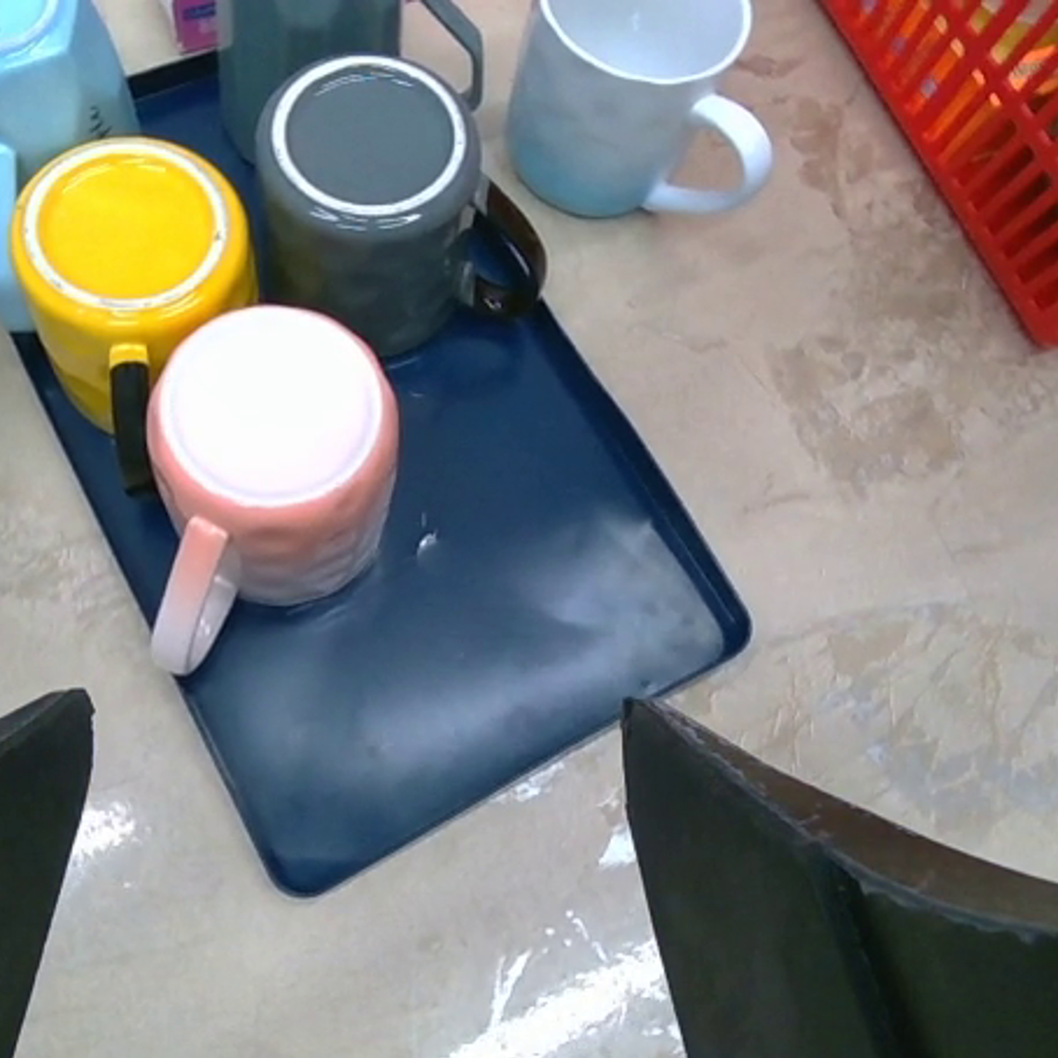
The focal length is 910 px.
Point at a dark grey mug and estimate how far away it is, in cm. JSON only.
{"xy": [376, 185], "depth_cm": 32.4}
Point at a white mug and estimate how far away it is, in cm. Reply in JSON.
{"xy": [614, 87], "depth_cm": 35.5}
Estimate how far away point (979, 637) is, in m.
0.39
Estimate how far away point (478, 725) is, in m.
0.36
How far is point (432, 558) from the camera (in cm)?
37.6
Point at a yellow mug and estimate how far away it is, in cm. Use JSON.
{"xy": [133, 255], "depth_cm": 31.0}
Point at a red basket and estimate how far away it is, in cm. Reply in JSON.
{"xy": [1007, 94], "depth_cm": 39.1}
